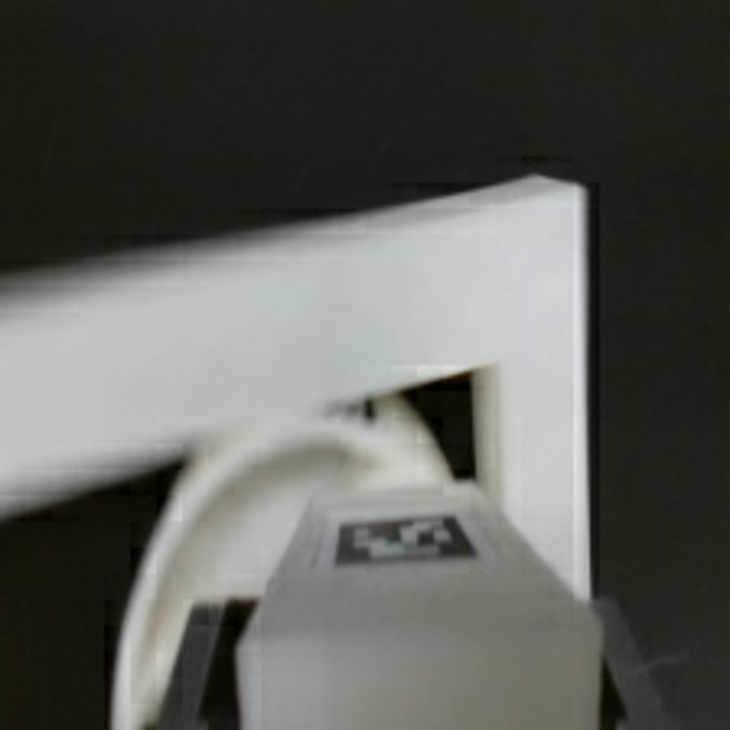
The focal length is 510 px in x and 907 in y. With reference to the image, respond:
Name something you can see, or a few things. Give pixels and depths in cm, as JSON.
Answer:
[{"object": "round seat", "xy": [236, 539], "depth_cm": 12.3}, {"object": "chunky white stool leg", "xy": [545, 389], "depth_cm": 11.9}, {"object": "white corner fence", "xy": [539, 294], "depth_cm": 11.7}]

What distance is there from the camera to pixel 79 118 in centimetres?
13.4

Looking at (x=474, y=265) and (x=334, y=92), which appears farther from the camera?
(x=334, y=92)

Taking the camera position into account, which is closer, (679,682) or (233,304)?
(233,304)

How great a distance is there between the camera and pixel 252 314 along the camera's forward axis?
114 mm

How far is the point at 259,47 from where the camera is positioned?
0.13 m

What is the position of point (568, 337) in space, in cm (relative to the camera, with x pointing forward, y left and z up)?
(11.8, -4.5, 0.3)

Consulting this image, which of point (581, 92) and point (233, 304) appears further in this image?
point (581, 92)

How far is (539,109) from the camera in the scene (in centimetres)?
13.9

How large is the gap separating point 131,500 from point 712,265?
6.69 inches

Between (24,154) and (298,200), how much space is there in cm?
7.1

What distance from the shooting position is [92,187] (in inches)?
5.37

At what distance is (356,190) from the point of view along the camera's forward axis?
0.14m

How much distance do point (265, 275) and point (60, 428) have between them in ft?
0.17

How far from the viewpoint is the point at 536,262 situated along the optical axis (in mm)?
116

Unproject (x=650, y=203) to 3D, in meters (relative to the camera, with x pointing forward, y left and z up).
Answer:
(0.144, -0.078, 0.024)

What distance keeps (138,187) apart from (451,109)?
3.31 inches

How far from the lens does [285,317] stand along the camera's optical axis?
115mm
